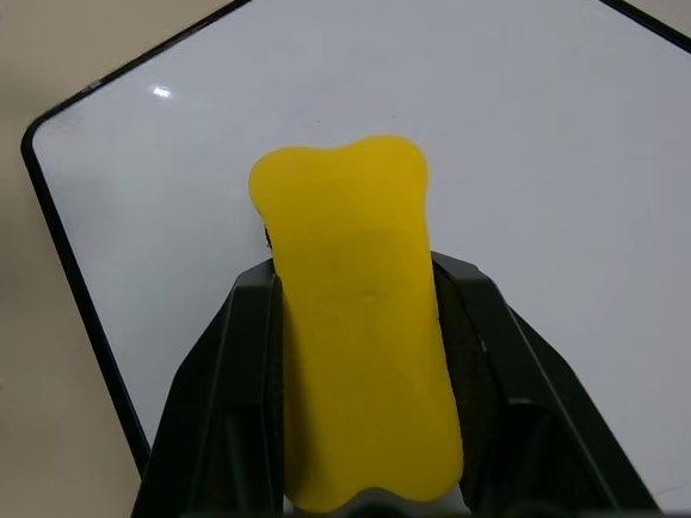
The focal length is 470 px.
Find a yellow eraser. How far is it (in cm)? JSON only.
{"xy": [369, 405], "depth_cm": 7.9}
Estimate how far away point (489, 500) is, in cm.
6.8
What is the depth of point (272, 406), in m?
0.064
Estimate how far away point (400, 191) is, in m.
0.093
